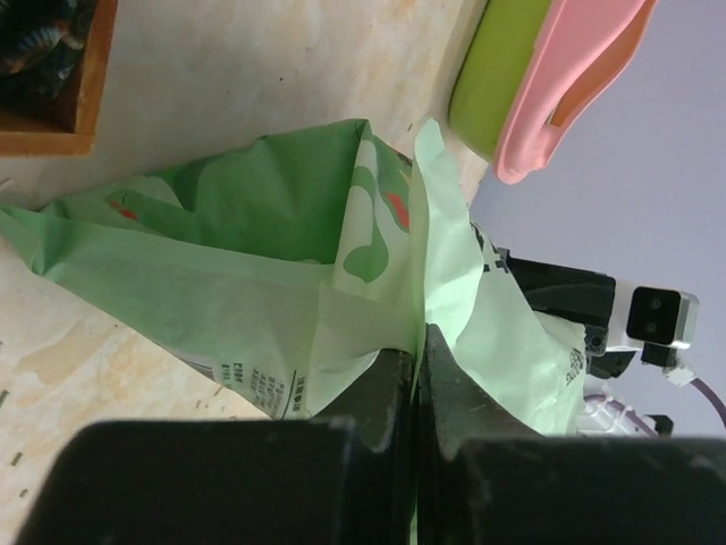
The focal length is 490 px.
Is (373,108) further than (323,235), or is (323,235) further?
(373,108)

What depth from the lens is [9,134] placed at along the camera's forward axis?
0.125 metres

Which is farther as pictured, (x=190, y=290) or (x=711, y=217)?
(x=711, y=217)

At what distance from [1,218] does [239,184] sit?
80mm

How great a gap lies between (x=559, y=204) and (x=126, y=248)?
872mm

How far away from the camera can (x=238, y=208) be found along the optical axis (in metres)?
0.206

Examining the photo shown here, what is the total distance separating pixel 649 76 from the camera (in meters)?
0.783

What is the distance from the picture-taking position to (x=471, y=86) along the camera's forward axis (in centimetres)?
51.1

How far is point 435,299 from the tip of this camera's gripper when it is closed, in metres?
0.016

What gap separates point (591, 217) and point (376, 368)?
0.907 meters

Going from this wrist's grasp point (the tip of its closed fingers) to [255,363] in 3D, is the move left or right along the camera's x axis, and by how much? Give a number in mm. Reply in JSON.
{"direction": "left", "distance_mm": 55}

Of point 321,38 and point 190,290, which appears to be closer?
point 190,290

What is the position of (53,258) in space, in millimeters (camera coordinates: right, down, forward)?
(-112, -5, 191)

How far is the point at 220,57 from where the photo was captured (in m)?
0.236

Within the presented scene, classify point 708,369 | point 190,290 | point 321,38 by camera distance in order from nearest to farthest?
point 190,290 < point 321,38 < point 708,369

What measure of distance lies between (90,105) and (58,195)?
0.075 metres

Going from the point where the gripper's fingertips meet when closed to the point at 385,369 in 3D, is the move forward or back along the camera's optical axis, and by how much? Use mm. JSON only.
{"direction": "back", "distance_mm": 43}

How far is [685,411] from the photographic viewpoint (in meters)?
0.896

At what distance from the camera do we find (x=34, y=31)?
0.103 metres

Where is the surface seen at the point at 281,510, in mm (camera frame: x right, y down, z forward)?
(-5, 15, 31)

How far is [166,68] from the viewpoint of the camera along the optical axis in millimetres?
214

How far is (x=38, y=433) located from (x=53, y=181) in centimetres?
13.1

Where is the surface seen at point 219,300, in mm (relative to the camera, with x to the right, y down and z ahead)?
(-51, 10, 183)

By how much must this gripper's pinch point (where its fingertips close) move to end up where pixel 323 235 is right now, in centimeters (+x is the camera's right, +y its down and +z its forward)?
(-3.2, -3.4, 5.0)

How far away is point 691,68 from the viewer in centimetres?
75.2

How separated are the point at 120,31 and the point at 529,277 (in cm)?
29.8

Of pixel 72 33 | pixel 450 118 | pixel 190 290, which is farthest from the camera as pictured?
pixel 450 118
